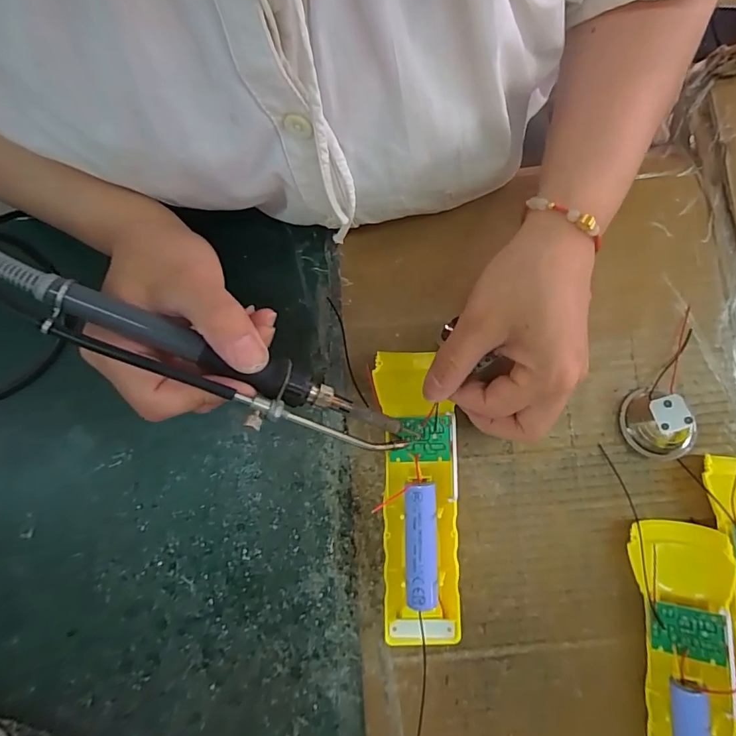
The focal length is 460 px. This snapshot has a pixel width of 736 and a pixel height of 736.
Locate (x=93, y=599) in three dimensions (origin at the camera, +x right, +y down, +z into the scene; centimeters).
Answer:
(-15.4, 12.9, 29.7)

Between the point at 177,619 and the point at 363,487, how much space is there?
0.128m

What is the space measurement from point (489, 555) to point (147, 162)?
281mm

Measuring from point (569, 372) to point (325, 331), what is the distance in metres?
0.160

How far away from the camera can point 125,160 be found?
0.735ft

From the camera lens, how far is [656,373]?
0.276 meters

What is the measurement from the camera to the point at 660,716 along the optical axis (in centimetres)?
24.5

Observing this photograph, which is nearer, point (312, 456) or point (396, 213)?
point (396, 213)

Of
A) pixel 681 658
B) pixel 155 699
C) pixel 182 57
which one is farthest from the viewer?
pixel 155 699

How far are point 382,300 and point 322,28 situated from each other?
163 millimetres

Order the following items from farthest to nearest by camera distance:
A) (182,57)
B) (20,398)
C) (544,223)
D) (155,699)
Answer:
1. (20,398)
2. (155,699)
3. (544,223)
4. (182,57)

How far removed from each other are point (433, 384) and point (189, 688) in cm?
21.8

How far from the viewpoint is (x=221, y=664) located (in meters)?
0.289

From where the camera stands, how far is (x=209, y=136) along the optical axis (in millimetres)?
204

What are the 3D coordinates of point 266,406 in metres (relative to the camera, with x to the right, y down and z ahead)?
(-0.044, 0.016, 0.220)

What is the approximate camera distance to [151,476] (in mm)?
307

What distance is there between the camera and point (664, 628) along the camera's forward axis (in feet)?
0.805

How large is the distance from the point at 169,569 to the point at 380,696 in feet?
0.463

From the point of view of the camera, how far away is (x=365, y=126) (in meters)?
0.204

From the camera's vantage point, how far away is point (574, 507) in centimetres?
27.9

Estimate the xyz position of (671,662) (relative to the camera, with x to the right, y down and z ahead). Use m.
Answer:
(0.161, 0.153, 0.242)

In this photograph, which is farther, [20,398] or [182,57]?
[20,398]

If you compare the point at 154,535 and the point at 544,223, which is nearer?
the point at 544,223
